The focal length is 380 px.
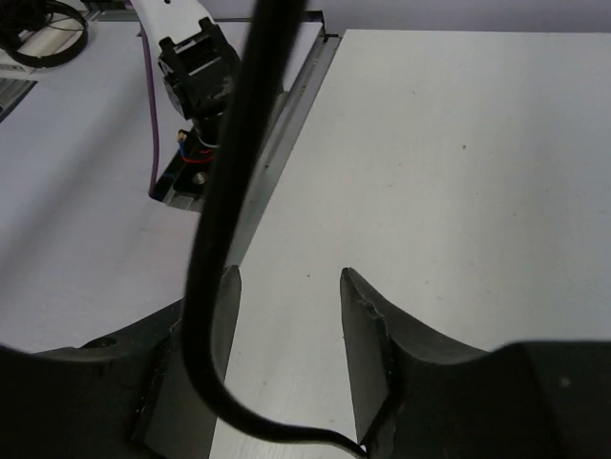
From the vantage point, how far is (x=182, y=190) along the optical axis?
470 millimetres

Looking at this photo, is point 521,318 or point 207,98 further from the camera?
point 207,98

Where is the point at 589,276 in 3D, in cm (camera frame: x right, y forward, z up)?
(25.7, 33.5, -3.8)

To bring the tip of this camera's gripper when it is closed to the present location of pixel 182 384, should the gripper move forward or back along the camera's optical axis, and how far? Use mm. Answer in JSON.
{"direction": "back", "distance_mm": 68}

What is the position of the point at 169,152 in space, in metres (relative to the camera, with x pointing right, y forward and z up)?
(-0.192, 0.526, 0.117)

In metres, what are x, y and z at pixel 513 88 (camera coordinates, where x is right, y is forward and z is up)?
(0.272, 0.485, 0.192)

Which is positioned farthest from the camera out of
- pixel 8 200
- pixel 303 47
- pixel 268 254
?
pixel 303 47

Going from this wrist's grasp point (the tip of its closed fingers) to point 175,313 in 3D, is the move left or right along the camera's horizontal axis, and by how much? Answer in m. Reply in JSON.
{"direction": "left", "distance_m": 0.028}

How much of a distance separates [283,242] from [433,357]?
0.349 metres

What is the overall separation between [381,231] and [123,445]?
35.4 centimetres

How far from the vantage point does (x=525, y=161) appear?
417mm

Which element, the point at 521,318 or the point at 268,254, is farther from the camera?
the point at 268,254

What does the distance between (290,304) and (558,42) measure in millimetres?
526

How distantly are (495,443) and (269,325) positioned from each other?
33.2cm

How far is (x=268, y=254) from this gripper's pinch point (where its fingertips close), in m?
0.256

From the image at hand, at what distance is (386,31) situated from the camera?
60.3 centimetres

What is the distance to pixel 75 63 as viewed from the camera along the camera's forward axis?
0.715 meters

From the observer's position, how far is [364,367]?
0.094 metres

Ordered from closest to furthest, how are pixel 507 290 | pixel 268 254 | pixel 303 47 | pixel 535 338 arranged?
1. pixel 535 338
2. pixel 507 290
3. pixel 268 254
4. pixel 303 47

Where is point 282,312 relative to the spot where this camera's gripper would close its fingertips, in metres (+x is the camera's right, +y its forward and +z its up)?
(-0.017, 0.214, -0.058)

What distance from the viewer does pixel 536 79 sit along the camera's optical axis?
48.7 cm

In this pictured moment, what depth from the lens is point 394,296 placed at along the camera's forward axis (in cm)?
35.5

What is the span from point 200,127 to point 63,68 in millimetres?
454

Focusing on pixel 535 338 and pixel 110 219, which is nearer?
pixel 535 338

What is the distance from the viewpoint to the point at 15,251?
46.7 centimetres

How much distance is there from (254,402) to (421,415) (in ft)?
0.971

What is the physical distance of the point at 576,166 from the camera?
0.402 meters
